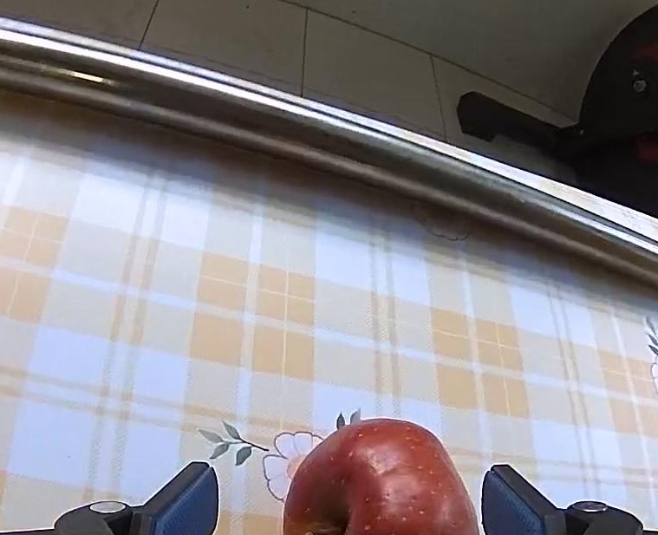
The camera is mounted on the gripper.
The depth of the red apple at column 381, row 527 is 16.5cm.
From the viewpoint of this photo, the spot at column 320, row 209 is 30.1cm away.
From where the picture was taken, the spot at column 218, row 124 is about 29.0cm away.
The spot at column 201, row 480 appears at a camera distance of 12.4cm.
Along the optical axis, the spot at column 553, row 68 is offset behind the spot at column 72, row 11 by 33.0cm.
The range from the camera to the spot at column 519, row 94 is 145.5cm.
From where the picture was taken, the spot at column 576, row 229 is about 34.8cm away.
